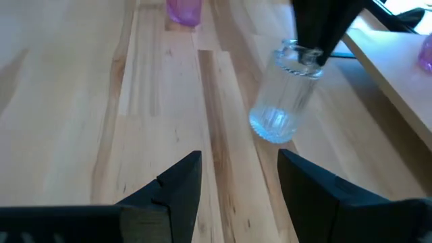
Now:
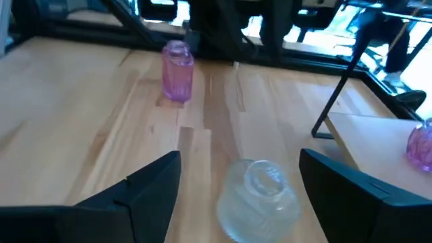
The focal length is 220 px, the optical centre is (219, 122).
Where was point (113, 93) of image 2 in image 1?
[115, 19]
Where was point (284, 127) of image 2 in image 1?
hidden
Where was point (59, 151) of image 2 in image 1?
[78, 78]
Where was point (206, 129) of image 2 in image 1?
[224, 51]
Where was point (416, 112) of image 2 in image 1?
[414, 30]
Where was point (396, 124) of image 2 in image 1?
[405, 36]
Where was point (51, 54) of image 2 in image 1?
out of view
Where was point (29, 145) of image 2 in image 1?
[42, 73]
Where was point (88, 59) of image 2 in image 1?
out of view
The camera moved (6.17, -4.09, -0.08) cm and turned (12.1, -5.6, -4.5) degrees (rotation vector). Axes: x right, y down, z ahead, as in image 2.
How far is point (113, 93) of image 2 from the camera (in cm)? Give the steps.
Same point in image 1: (115, 19)
Lens distortion: small
Without the rotation = (115, 19) rotated by (-12.1, 5.6, 4.5) degrees = (152, 68)
Shift in x = 152 - 113 = 39 px
Pixels from centre = 152 - 219 = -67 px
Depth = (focal length · move right - pixels from centre · move ahead) / shift = (220 · 6.17 - (-67) · (-0.08)) / 39 = (1357.4 - 5.36) / 39 = 1352.04 / 39 = 34.7 cm
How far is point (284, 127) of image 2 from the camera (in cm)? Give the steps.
Same point in image 1: hidden, so can't triangulate
Estimated depth ≈ 35.0 cm
